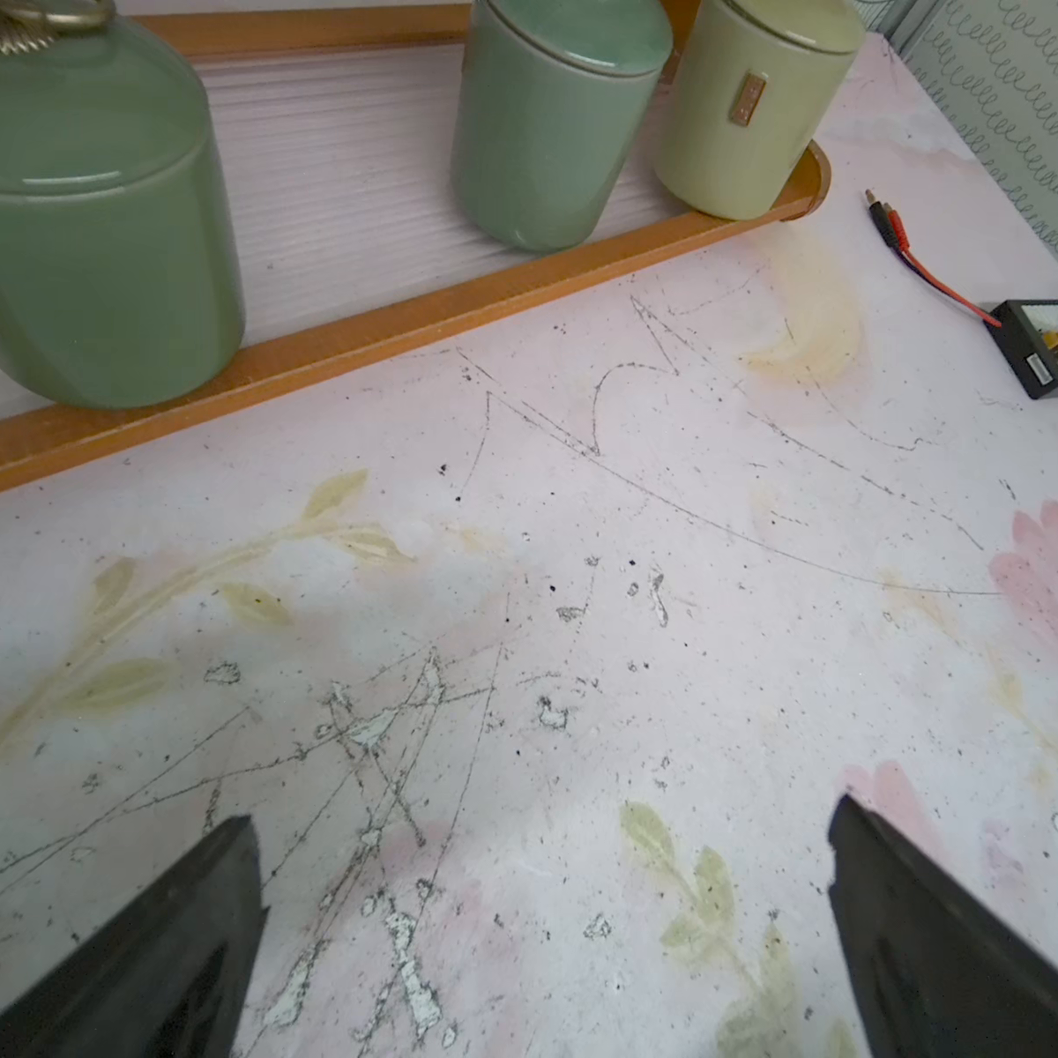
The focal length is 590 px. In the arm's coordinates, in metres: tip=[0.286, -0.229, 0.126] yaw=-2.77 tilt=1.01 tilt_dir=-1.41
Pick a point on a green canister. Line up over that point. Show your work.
Green canister: pixel (18, 119)
Where the gripper would land: (444, 859)
Error right in the image: about -0.121 m
Error up in the image: about 0.133 m
Image right, in the arm's axes = (cos(yaw), sin(yaw)) = (cos(-2.77), sin(-2.77)) = (-0.932, -0.363)
Image up, in the arm's axes = (-sin(yaw), cos(yaw)) = (0.363, -0.932)
Move = error right * image right + error up * image up = -0.121 * (-0.932, -0.363) + 0.133 * (0.363, -0.932) = (0.161, -0.080) m
Target = tip + move = (0.286, -0.229) + (0.161, -0.080) = (0.447, -0.309) m
Length of the move = sqrt(0.161^2 + (-0.080)^2) = 0.180 m
Lined up already (within 0.02 m)? 0.180 >= 0.02, so no
